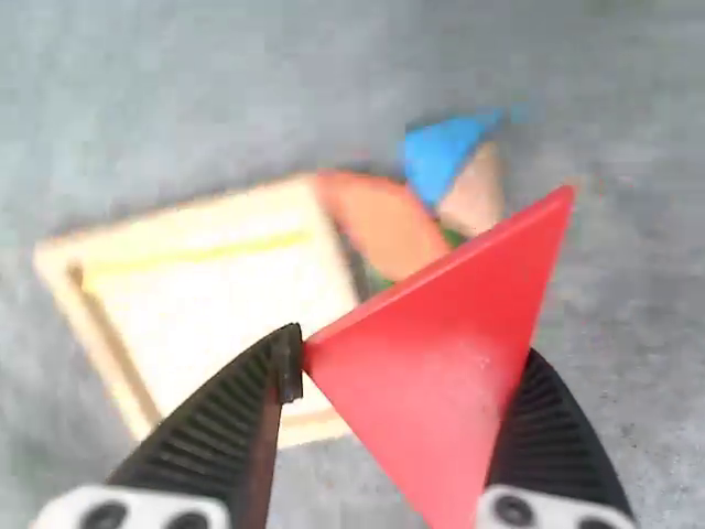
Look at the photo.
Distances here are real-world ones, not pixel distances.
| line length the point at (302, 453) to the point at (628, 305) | 6.7 inches |
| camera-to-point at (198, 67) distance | 7.6 inches |
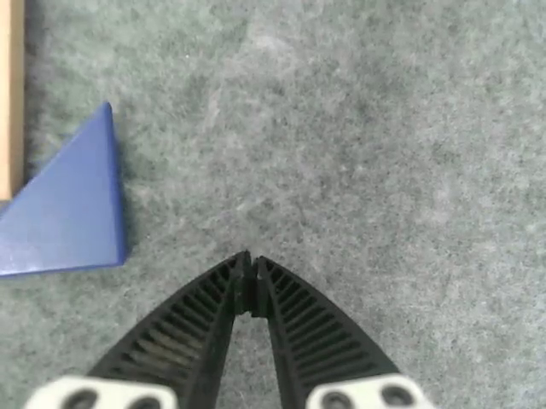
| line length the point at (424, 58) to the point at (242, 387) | 5.2 inches |
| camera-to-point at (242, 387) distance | 5.1 inches |
